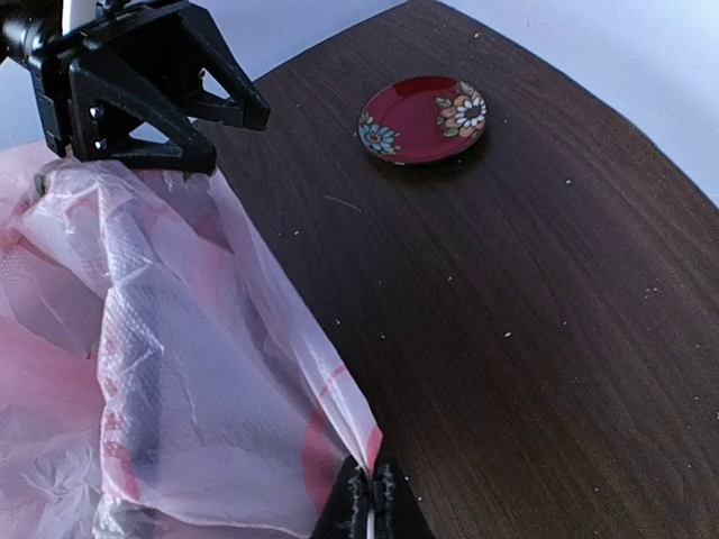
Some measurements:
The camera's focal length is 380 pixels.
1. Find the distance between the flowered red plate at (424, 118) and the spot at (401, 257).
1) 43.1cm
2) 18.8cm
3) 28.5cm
2
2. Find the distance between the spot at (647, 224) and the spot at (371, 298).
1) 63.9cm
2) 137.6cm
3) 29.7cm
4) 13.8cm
3
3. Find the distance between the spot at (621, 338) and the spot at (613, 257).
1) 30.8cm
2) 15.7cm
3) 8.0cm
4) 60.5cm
3
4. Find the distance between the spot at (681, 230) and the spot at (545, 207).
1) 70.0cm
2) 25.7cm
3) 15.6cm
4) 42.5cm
3
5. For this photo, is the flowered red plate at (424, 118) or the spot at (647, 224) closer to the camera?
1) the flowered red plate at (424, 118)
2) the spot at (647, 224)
2
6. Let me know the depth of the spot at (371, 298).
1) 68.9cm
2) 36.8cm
2
